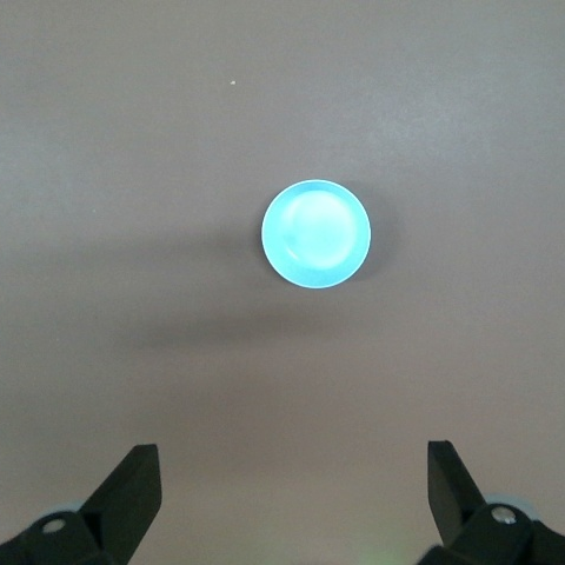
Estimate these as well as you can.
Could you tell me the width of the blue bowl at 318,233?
12.6 cm

